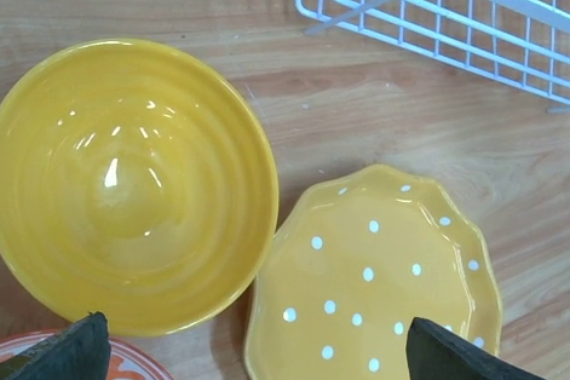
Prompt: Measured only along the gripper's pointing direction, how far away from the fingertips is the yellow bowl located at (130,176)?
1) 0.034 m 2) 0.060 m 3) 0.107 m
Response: 3)

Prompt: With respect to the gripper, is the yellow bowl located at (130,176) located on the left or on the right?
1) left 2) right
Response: 1)

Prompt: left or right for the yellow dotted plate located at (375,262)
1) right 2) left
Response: 1)

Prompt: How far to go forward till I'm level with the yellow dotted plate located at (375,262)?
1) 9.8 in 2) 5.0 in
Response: 2)

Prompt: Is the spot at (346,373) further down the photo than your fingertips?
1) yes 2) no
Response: 1)

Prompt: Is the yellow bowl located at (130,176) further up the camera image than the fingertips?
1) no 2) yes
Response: 2)

